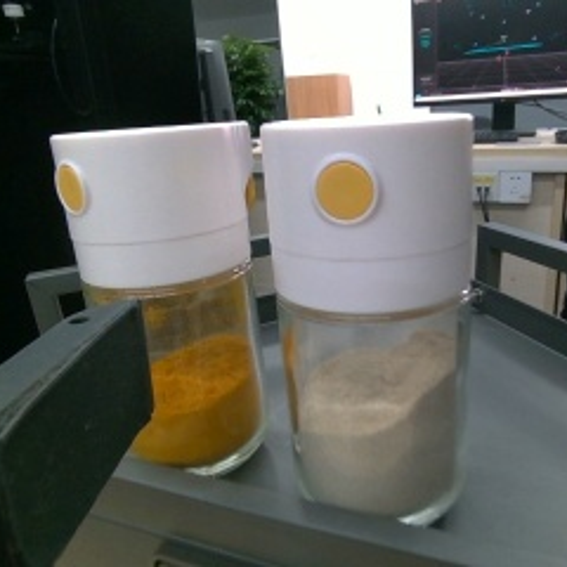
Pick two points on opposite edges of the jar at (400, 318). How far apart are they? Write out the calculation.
True size ≈ 5.9 cm
Endpoints: (282, 318), (466, 318)
Size in the image = 466 − 282 = 184 px
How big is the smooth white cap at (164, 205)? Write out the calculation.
True size ≈ 6.0 cm
Endpoints: (68, 213), (244, 199)
Size in the image = √((244 − 68)² + (213 − 199)²) = 177 px
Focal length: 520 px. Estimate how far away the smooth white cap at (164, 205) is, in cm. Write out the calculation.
Depth = focal length × true size / size in the image = 520 × 6.0 / 177 = 17.6 cm
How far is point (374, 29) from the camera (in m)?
3.59
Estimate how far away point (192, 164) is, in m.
0.18
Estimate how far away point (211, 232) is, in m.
0.18
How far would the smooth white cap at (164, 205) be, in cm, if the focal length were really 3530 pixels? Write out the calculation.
Depth = focal length × true size / size in the image = 3530 × 6.0 / 177 = 119.7 cm
